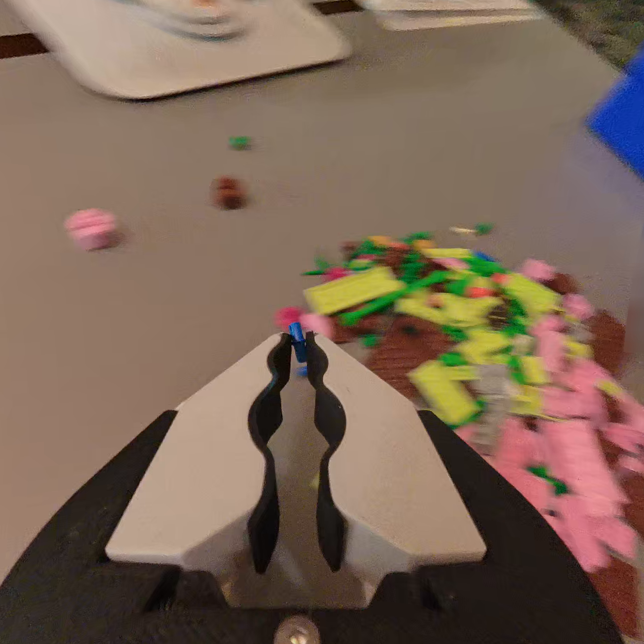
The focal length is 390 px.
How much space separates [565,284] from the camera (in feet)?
0.93

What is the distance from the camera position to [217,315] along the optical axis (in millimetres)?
197

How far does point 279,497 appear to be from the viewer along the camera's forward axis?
0.16m

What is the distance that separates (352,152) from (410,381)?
18.5 centimetres

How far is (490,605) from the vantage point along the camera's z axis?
0.176 ft

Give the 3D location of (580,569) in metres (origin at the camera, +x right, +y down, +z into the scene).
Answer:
(0.042, 0.040, 0.059)

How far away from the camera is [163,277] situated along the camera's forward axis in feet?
0.66

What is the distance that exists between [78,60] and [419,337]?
271mm

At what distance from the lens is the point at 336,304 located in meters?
0.21

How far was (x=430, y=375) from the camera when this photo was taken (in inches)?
7.87

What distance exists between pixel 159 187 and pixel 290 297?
0.10m

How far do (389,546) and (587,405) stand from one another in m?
0.21

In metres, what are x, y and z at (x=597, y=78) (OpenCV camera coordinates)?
(0.331, -0.285, 0.534)

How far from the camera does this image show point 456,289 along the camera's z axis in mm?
234

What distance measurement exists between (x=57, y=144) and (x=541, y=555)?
281 millimetres

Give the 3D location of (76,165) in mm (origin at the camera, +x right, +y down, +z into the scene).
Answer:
(-135, -83, 222)

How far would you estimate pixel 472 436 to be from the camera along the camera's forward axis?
0.19m
